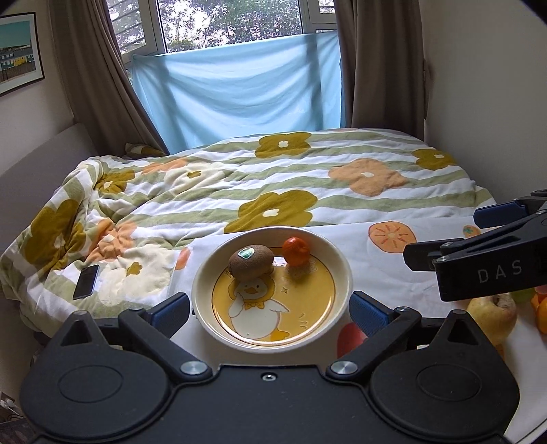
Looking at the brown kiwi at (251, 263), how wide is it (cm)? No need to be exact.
Roughly 4 cm

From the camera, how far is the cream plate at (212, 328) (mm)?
Roughly 262 mm

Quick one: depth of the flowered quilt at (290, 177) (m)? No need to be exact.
Roughly 0.91 m

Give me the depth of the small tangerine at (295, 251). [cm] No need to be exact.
Roughly 33 cm

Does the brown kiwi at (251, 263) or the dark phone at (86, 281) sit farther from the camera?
The dark phone

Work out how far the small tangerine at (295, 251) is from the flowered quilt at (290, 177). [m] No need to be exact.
Roughly 0.62 m

